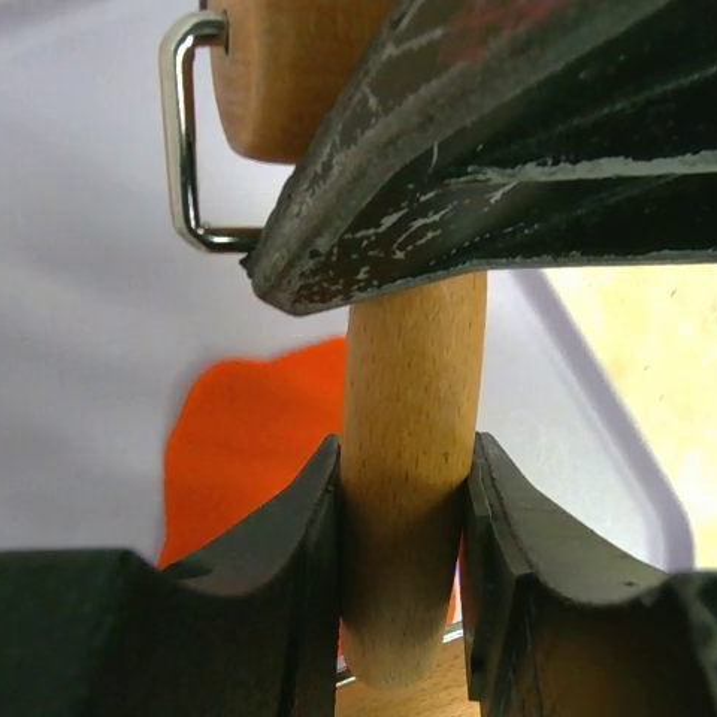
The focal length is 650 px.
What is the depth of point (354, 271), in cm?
8.0
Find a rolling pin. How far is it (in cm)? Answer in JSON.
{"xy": [286, 59], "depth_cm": 6.7}
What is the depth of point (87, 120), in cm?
18.6
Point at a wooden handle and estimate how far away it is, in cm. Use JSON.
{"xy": [414, 336], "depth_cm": 10.2}
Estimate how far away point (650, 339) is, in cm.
29.9
